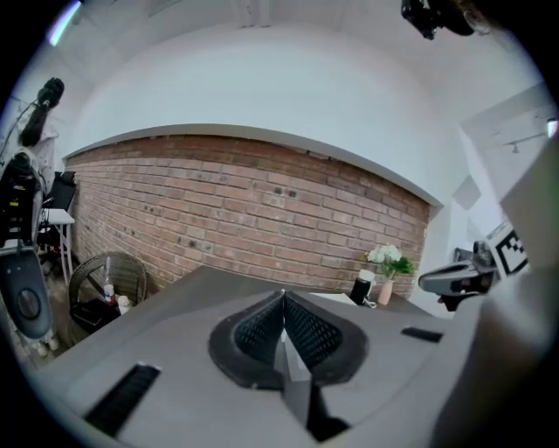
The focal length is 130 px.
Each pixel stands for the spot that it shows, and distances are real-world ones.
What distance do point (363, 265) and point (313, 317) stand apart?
76.2 cm

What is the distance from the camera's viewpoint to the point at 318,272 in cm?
64.7

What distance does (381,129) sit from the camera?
1.667 ft

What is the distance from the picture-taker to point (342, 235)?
25.61 inches

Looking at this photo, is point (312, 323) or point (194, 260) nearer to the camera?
point (312, 323)

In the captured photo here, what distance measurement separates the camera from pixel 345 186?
2.120ft

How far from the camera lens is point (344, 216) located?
64.9 cm

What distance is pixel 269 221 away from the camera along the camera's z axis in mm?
631

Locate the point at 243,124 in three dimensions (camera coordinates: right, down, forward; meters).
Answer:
(-0.165, -0.433, 0.479)

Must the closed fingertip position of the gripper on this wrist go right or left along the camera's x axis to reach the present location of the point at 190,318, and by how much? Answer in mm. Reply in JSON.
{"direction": "left", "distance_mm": 58}

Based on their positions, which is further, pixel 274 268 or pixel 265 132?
pixel 274 268

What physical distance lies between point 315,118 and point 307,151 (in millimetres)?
171

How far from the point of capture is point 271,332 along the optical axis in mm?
83

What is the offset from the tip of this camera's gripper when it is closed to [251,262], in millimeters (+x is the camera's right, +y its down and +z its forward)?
(-157, 131, 519)

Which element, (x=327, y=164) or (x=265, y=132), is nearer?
(x=265, y=132)

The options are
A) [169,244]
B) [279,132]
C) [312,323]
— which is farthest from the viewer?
[169,244]

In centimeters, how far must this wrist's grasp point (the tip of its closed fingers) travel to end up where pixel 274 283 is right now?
55.3

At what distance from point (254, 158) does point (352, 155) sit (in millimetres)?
473

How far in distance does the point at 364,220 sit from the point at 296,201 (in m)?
0.40

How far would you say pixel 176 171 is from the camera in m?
0.60

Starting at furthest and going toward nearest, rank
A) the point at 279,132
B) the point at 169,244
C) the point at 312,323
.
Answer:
the point at 169,244 > the point at 279,132 > the point at 312,323

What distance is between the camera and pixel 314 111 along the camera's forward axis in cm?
49.0

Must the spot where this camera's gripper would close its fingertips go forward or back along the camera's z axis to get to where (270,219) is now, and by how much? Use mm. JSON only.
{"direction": "forward", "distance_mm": 521}

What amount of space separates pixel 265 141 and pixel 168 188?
60.8cm

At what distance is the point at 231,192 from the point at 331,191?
0.50m

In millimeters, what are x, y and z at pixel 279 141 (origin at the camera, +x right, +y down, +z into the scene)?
(-11, -395, 563)

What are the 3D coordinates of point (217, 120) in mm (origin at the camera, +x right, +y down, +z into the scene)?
(-288, -474, 472)
